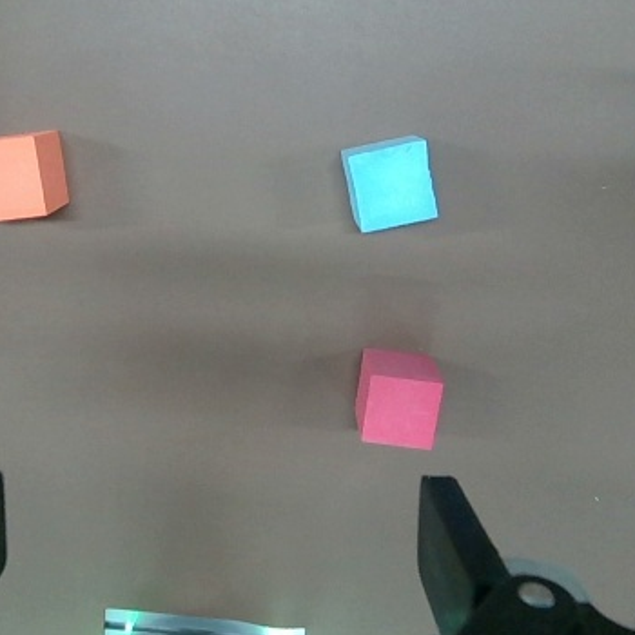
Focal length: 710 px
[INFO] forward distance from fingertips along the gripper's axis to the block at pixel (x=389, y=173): 0.366 m
